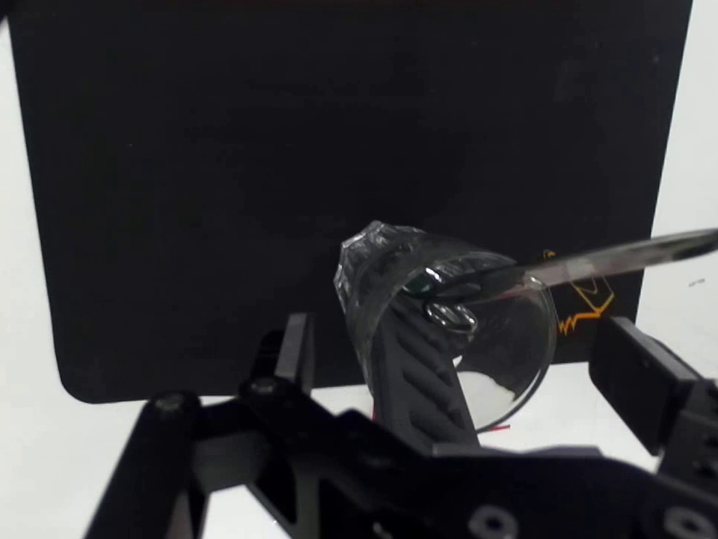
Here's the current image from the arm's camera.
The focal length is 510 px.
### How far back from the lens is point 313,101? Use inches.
10.9 inches.

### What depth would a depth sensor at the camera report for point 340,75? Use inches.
10.9 inches.

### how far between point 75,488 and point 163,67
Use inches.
9.9 inches.

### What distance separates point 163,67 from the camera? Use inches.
10.1 inches.

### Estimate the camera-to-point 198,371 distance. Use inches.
11.9 inches.

